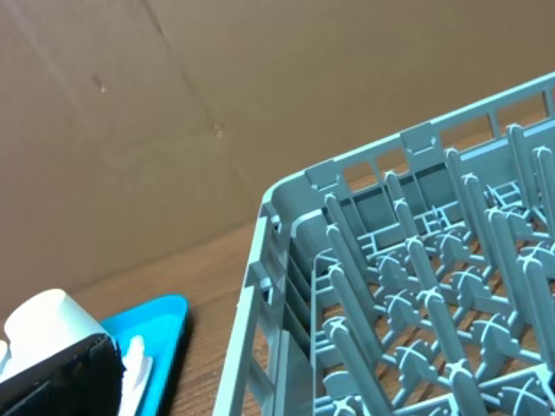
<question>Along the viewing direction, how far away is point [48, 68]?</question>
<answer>59.1 centimeters</answer>
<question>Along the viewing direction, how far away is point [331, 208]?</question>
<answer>42.0 centimeters</answer>
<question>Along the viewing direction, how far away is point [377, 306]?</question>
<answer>36.9 centimeters</answer>
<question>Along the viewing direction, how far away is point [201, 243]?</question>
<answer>68.1 centimeters</answer>
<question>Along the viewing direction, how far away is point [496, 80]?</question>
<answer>55.2 centimeters</answer>
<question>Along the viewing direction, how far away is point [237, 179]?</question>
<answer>64.1 centimeters</answer>
